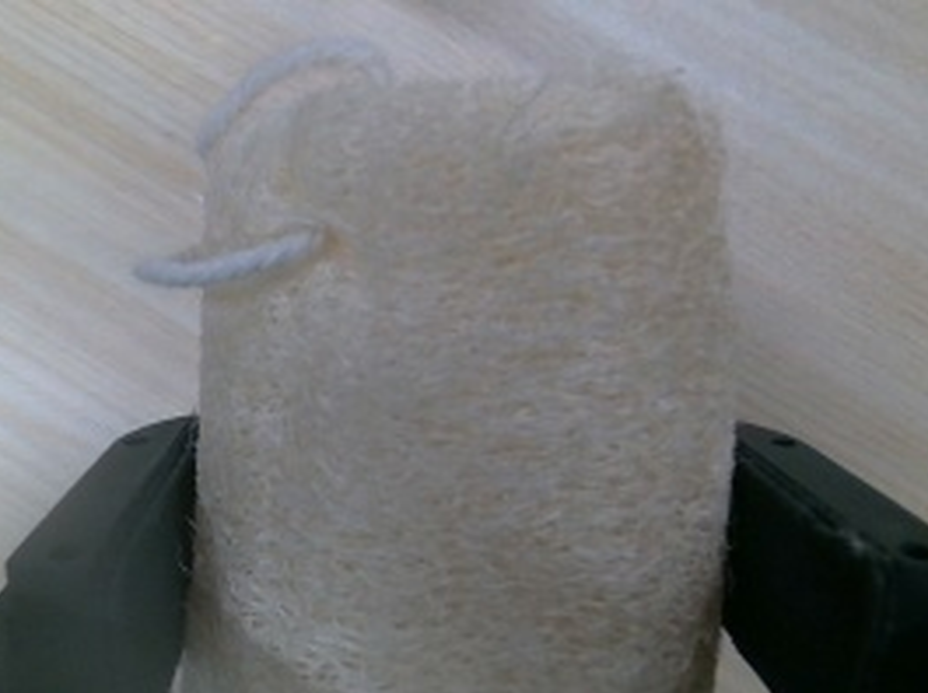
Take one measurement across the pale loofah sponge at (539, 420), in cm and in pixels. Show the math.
True size ≈ 5.3 cm
Edge pixels: (201, 420), (733, 420)
Size in pixels = 733 − 201 = 532 px
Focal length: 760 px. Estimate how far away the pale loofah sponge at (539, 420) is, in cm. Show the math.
Depth = focal length × true size / size in pixels = 760 × 5.3 / 532 = 7.6 cm
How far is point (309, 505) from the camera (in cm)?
7.3
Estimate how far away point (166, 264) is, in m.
0.145
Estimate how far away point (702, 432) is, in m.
0.071
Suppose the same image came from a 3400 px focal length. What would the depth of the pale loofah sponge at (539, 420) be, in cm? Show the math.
Depth = focal length × true size / size in pixels = 3400 × 5.3 / 532 = 33.9 cm
